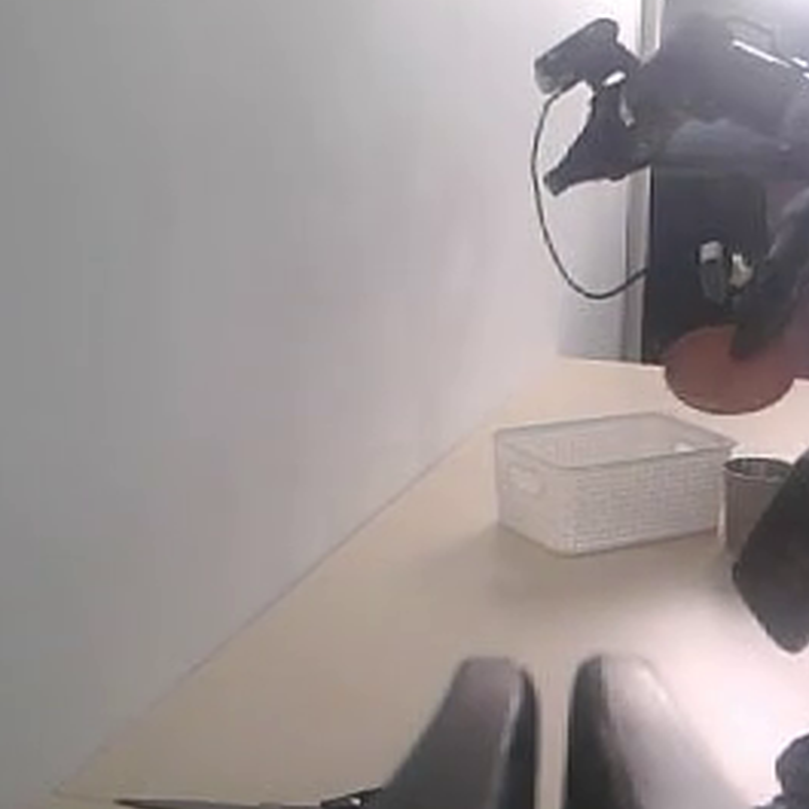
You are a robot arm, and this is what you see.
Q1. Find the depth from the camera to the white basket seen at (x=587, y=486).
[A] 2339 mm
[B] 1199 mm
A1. [B]

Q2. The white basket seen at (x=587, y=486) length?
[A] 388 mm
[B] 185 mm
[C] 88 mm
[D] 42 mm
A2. [B]

